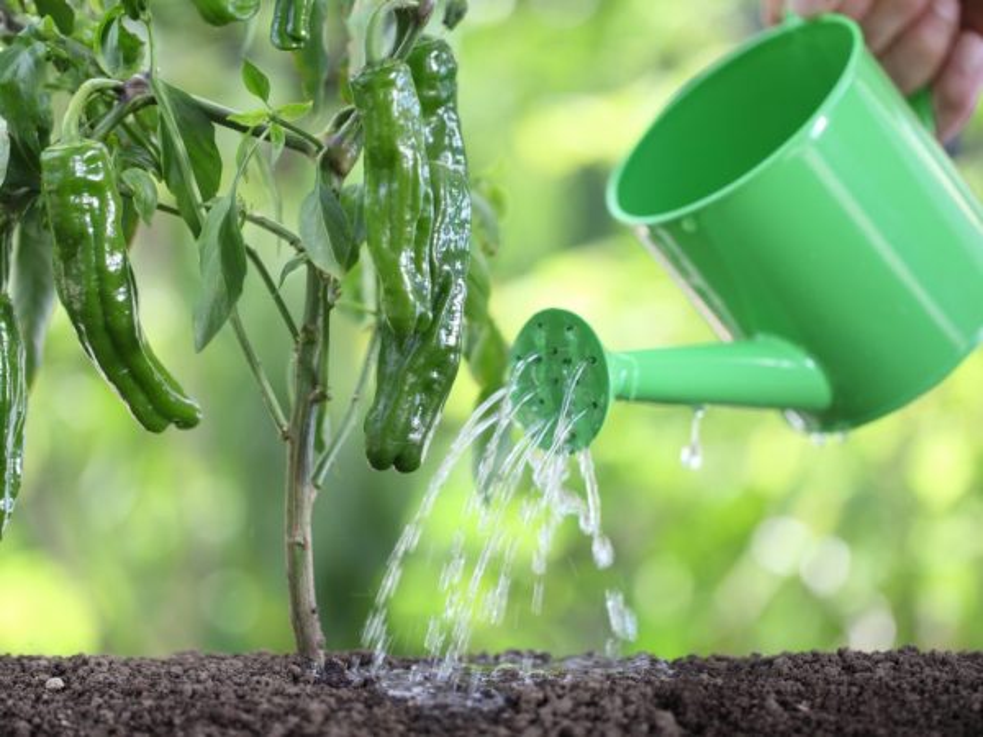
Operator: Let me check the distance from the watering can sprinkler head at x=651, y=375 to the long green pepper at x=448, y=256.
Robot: approx 7.6 centimeters
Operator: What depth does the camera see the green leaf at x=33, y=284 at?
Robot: Approximately 63.3 centimeters.
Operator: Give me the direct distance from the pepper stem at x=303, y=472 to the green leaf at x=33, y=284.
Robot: Close to 9.9 centimeters.
